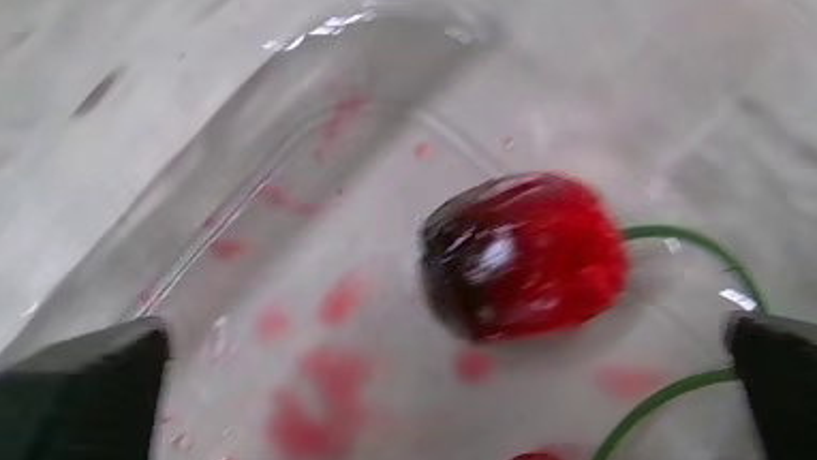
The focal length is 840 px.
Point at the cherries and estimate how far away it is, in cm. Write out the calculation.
Location: (522, 255)
Edges: (422, 282), (621, 232)
Size in the image = sqrt((621 - 422)**2 + (282 - 232)**2) = 205 px
True size ~ 3.2 cm
Depth = focal length * true size / size in the image = 840 * 3.2 / 205 = 13.1 cm
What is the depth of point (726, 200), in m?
0.14
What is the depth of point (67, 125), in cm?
14.1
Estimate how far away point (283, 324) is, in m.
0.14
